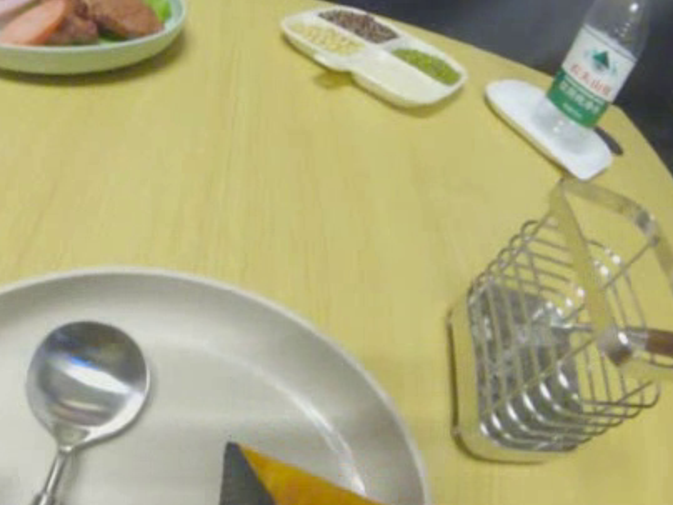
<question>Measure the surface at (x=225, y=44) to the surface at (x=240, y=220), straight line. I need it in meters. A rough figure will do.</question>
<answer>Around 0.25 m.</answer>
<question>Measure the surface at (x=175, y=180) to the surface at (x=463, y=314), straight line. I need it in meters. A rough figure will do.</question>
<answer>Around 0.18 m.</answer>
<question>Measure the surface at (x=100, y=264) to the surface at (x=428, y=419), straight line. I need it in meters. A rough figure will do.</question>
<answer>Around 0.18 m.</answer>
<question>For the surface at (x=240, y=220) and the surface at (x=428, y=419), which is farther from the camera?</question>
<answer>The surface at (x=240, y=220).</answer>
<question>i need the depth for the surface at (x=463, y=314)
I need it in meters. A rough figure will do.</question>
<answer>Around 0.28 m.</answer>
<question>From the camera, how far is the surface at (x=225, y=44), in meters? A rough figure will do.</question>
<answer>Around 0.45 m.</answer>
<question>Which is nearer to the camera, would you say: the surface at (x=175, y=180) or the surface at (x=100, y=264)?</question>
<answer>The surface at (x=100, y=264).</answer>
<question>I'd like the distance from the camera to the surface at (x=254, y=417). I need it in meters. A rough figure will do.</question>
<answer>Around 0.21 m.</answer>
